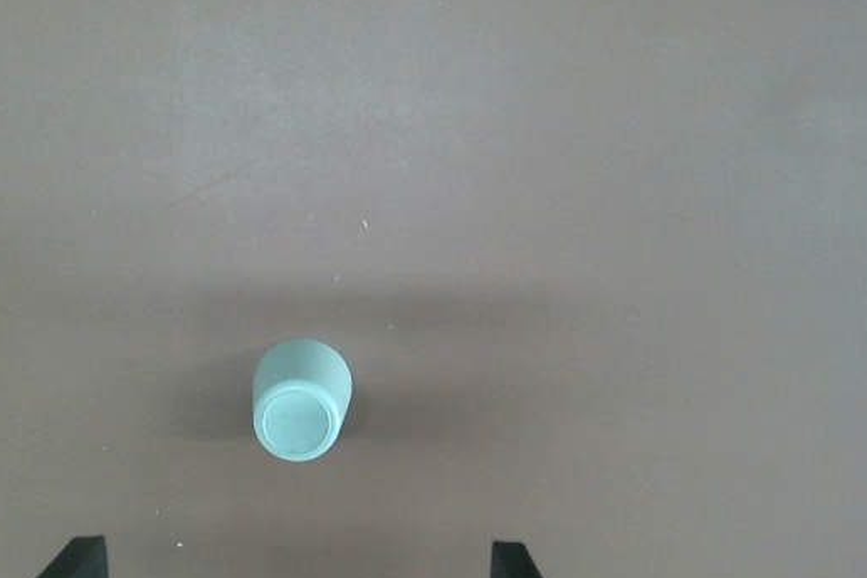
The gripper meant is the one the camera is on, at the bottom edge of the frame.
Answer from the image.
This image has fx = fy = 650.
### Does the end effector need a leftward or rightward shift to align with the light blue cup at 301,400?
left

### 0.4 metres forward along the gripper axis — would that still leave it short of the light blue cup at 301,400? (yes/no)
No

